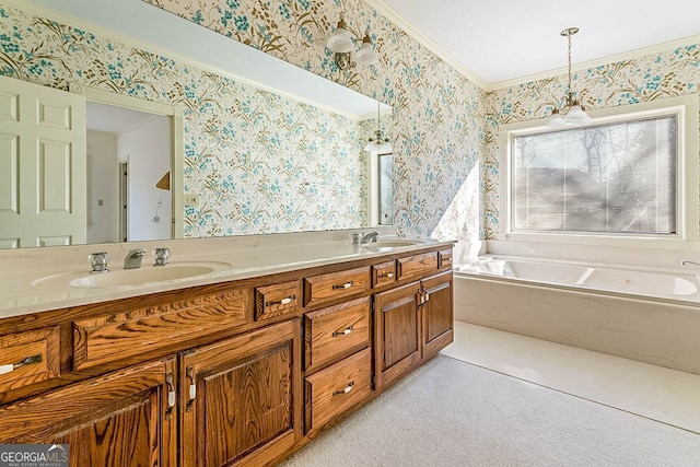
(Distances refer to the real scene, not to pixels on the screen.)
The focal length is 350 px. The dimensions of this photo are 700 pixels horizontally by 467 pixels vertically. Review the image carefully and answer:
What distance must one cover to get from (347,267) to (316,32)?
1423 mm

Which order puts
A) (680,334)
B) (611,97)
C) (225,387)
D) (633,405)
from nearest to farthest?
(225,387)
(633,405)
(680,334)
(611,97)

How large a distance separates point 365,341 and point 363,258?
0.41 m

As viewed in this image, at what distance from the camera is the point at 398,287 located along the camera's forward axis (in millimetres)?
1856

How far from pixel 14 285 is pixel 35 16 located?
908mm

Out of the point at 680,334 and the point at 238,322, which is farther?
the point at 680,334

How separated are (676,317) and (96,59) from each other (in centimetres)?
329

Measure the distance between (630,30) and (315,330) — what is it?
3.30m

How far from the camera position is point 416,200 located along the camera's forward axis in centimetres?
290

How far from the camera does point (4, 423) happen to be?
0.73m

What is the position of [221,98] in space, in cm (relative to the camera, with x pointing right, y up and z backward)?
(-60, 63, -161)

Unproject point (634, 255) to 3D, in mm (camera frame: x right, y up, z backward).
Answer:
(2593, -199, -3145)

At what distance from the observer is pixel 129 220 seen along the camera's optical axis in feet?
4.50

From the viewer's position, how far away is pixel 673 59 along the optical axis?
2.90 metres

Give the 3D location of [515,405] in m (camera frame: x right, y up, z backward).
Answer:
(0.87, -0.90, -1.82)

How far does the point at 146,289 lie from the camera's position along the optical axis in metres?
0.92

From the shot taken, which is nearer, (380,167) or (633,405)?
(633,405)

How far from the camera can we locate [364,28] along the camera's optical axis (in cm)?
235

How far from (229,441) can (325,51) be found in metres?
2.03

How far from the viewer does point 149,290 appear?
92 centimetres

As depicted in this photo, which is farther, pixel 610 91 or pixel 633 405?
pixel 610 91

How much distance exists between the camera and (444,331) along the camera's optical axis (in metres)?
2.30

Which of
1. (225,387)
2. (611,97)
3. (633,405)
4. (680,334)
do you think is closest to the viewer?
(225,387)
